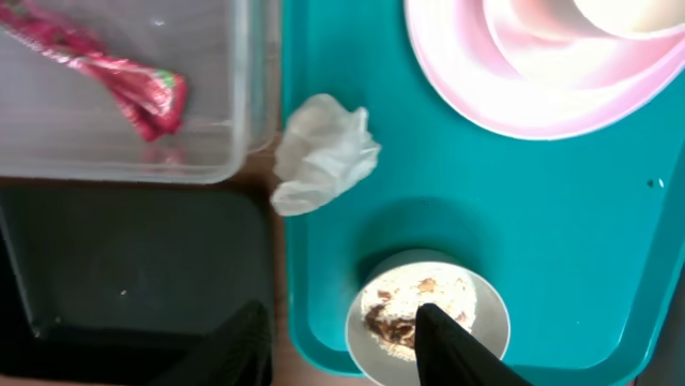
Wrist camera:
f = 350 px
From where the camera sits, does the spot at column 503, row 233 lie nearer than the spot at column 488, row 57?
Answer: no
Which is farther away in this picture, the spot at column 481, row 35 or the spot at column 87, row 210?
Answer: the spot at column 87, row 210
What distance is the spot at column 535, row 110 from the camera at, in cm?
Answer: 23.6 centimeters
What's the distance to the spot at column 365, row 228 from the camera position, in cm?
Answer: 28.6 centimeters
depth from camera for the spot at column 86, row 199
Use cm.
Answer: 29.9 centimeters
